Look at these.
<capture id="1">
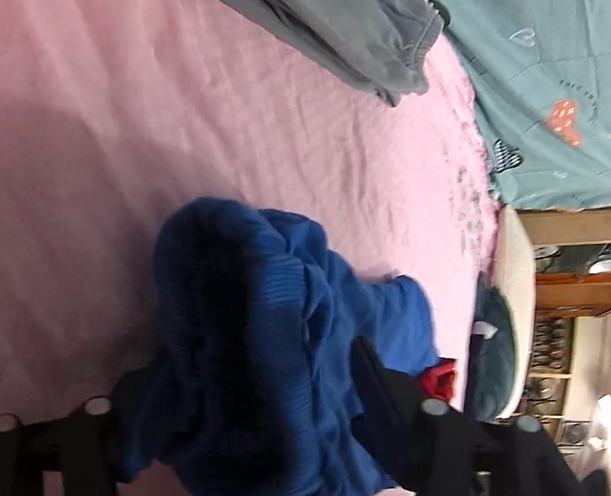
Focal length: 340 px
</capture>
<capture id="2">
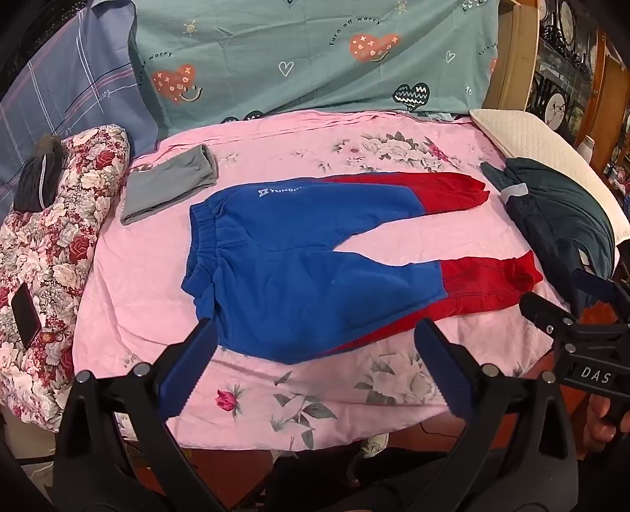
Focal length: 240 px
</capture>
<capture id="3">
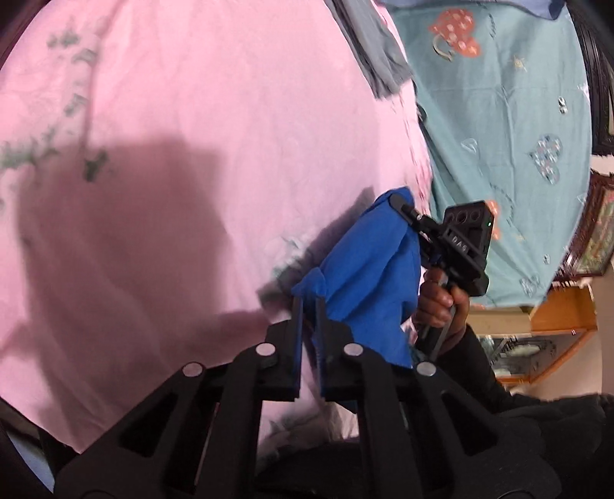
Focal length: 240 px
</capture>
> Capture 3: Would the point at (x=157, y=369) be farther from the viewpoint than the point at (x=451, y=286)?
No
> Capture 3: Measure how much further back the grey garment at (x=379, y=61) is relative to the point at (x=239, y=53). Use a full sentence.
The front-to-back separation from the point at (x=239, y=53) back to the grey garment at (x=379, y=61) is 6.4 inches.
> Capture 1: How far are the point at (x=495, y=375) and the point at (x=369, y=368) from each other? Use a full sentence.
The straight-line distance between the point at (x=495, y=375) and the point at (x=369, y=368) is 37.4 inches.
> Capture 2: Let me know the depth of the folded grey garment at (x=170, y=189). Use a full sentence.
Along the camera's viewing axis, the folded grey garment at (x=170, y=189) is 18.3 inches out.
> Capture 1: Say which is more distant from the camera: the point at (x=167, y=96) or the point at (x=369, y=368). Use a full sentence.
Between the point at (x=167, y=96) and the point at (x=369, y=368), the more distant from the lens is the point at (x=167, y=96).
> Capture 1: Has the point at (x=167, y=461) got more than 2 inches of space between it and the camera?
Yes
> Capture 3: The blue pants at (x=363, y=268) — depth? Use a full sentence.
The blue pants at (x=363, y=268) have a depth from the camera of 7.2 inches.
